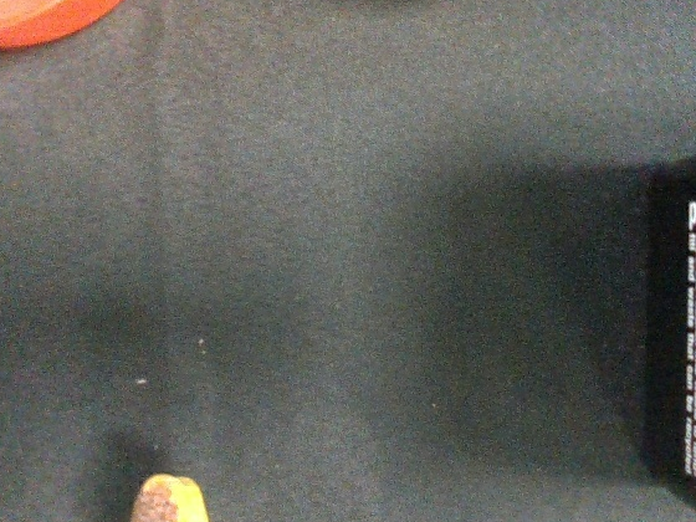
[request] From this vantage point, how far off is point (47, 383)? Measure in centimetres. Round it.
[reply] 23 cm
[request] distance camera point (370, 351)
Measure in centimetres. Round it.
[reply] 23 cm
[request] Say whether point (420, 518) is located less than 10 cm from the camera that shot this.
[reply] No
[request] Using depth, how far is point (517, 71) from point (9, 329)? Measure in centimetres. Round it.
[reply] 17 cm
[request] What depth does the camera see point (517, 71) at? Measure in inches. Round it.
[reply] 9 in
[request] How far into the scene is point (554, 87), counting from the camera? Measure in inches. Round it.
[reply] 9 in
